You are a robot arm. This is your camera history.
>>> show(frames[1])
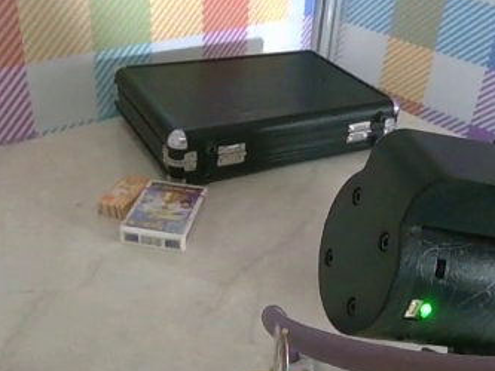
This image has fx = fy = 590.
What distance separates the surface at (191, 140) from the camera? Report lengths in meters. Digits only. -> 0.590
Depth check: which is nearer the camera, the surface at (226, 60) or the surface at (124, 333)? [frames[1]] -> surface at (124, 333)
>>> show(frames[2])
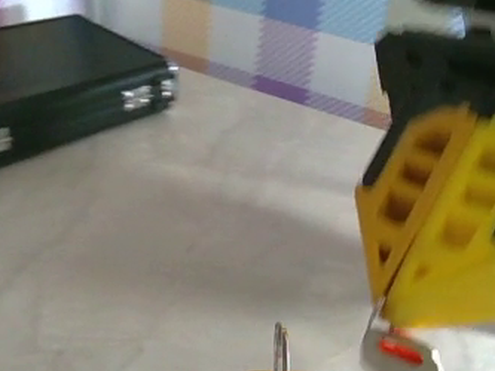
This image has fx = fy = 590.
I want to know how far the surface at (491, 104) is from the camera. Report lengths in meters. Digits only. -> 0.171
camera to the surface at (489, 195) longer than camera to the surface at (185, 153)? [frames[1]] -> Nope
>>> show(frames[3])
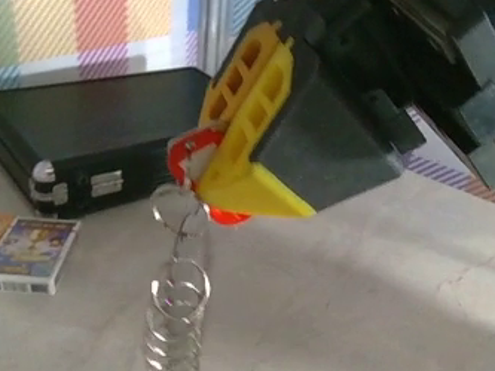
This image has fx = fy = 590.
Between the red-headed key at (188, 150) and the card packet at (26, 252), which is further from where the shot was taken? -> card packet
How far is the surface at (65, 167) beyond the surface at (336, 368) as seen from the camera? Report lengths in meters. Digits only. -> 0.111
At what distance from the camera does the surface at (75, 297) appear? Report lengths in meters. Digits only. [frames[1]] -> 0.469
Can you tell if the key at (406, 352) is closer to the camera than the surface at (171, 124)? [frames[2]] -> Yep
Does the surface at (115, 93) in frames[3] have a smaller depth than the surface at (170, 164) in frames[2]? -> Nope
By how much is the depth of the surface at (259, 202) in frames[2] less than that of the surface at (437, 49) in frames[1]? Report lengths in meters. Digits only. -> 0.307
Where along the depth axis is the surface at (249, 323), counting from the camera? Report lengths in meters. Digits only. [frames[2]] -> 0.437
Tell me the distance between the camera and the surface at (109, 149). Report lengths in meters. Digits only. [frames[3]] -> 0.581
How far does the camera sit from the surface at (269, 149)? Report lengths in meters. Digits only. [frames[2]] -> 0.664
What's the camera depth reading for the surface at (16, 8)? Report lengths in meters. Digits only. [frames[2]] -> 0.848
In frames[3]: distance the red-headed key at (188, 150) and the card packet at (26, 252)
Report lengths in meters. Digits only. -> 0.361
